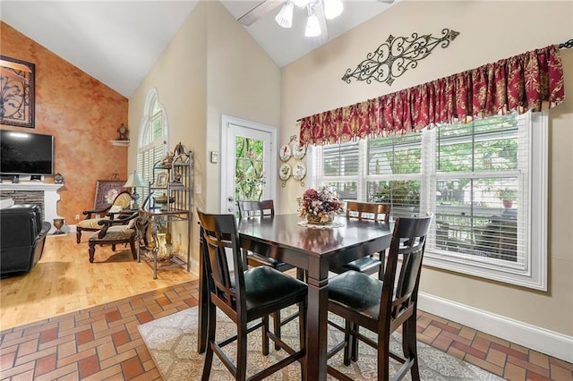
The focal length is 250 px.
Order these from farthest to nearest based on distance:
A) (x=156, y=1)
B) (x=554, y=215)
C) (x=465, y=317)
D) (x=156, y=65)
(x=156, y=65), (x=156, y=1), (x=465, y=317), (x=554, y=215)

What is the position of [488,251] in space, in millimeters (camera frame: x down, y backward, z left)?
(525, -2148, -1727)

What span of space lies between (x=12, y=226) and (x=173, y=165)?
1.83 metres

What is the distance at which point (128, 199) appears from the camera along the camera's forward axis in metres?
5.43

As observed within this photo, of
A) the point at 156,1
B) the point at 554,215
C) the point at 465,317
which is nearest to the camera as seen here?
the point at 554,215

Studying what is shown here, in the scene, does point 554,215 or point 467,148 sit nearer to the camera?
point 554,215

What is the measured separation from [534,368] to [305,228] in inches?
70.1

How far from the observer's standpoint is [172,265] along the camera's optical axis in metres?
3.49

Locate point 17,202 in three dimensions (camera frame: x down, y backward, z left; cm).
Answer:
(25, -517, 554)

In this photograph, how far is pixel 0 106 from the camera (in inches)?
201

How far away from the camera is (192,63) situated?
11.4 feet

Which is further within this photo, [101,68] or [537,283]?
[101,68]

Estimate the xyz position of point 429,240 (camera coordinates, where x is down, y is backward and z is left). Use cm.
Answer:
(49, -249, -141)

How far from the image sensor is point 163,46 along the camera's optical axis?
434cm

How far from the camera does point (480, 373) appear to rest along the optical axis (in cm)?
161

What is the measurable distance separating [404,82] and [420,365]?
8.14 ft

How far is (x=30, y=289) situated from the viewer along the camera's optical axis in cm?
277

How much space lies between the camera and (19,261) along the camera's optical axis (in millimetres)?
3006

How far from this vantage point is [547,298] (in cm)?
184

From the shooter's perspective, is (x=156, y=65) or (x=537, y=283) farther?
(x=156, y=65)

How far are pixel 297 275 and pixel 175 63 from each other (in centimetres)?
380

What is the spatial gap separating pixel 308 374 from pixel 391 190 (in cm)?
213

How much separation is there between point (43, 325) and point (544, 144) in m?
4.18
